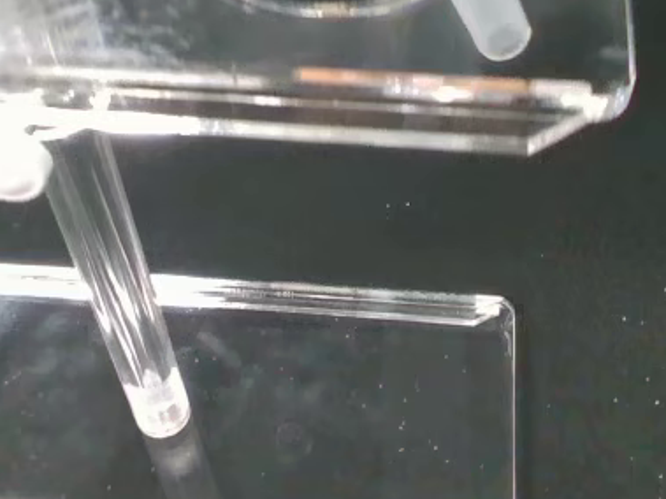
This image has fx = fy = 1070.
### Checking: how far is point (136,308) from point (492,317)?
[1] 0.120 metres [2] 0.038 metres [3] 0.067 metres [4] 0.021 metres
[1]

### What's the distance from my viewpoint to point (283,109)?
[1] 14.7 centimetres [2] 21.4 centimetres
[1]

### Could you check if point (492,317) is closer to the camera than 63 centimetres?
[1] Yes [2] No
[1]

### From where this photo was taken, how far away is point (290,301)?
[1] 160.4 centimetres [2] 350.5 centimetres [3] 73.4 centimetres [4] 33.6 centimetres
[4]

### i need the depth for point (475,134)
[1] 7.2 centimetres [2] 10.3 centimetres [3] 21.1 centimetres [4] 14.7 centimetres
[4]

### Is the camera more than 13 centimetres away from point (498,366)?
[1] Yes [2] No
[1]

